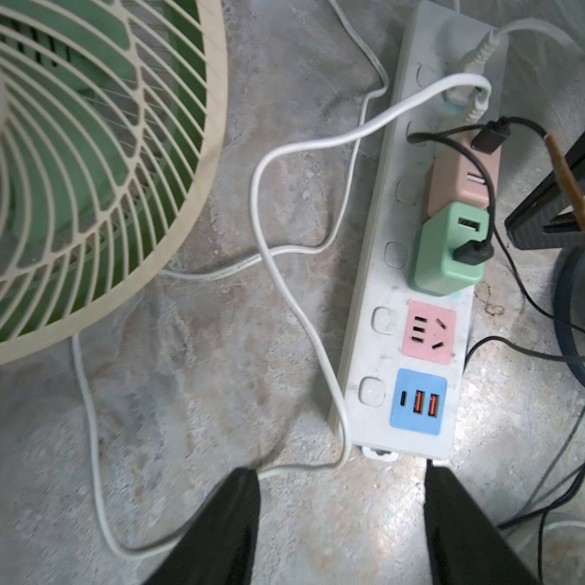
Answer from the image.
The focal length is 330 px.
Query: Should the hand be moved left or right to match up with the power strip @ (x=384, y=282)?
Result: right
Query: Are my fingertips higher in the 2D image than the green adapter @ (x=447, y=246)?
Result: no
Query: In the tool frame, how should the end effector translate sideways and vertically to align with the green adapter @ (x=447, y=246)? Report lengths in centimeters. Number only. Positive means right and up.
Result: 5.6, 3.2
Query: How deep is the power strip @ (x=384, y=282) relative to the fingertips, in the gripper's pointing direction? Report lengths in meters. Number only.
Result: 0.125
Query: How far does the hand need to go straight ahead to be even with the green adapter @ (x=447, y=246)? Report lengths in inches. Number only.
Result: 4.0
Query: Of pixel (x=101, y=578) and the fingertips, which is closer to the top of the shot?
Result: the fingertips
